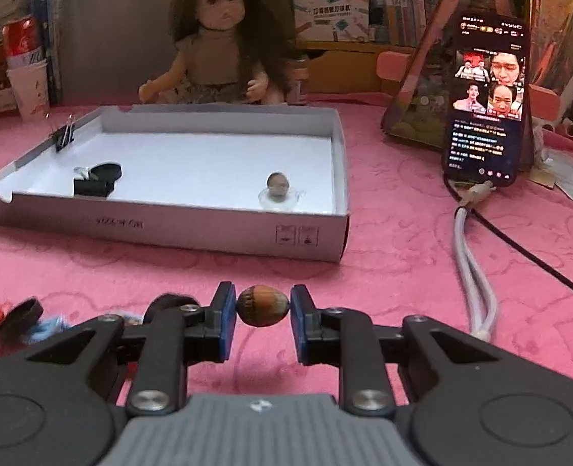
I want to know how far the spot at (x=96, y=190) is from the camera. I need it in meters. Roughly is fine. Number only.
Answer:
0.29
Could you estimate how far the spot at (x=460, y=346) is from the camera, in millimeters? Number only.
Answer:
79
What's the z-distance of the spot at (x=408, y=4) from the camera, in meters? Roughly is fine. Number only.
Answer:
0.50
